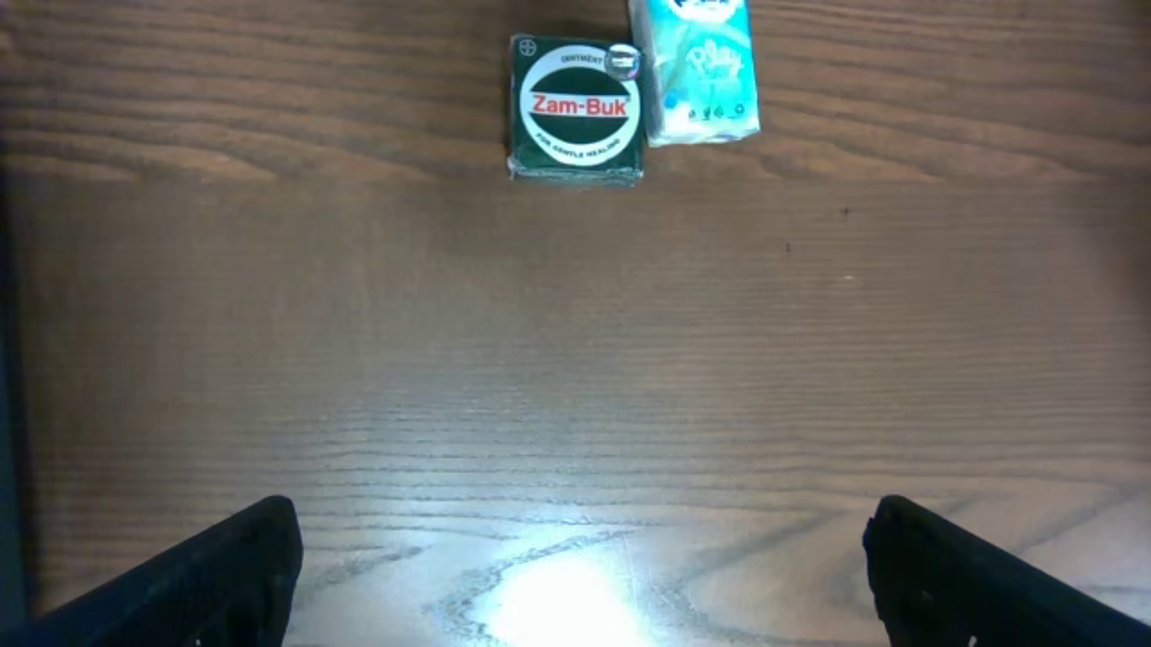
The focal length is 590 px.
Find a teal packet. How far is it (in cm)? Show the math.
Position in the image: (693, 33)
Edge pixels: (643, 74), (754, 63)
Size in the image = √((754 − 643)² + (74 − 63)²) = 112 px
True size ≈ 5.2 cm
Distance = focal length × true size ÷ size in the image = 590 × 5.2 ÷ 112 = 27.4 cm
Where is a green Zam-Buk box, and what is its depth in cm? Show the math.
Position in the image: (578, 115)
Edge pixels: (576, 182), (578, 40)
Size in the image = √((578 − 576)² + (182 − 40)²) = 142 px
True size ≈ 6.5 cm
Distance = focal length × true size ÷ size in the image = 590 × 6.5 ÷ 142 = 27.0 cm
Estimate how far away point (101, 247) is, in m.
0.27
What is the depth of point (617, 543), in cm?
30.3
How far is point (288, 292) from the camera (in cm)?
28.0
